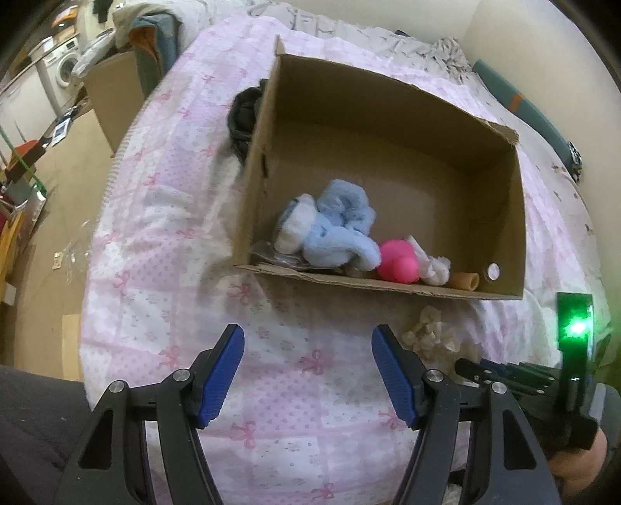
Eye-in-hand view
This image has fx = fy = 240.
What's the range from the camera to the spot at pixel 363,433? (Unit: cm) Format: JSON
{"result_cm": 17.1}
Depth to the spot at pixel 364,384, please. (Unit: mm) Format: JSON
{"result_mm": 199}
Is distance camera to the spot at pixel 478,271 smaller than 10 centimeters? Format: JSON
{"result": false}
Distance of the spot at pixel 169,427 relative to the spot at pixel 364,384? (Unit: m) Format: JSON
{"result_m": 0.189}
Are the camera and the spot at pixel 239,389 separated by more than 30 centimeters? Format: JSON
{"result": false}
